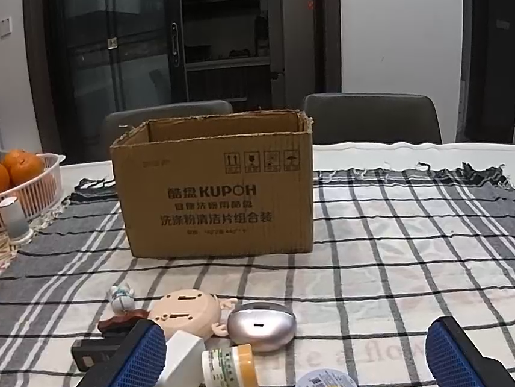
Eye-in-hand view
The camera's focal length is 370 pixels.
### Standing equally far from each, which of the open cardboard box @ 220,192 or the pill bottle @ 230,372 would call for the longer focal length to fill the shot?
the pill bottle

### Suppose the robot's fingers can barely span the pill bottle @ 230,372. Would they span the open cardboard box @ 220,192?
no

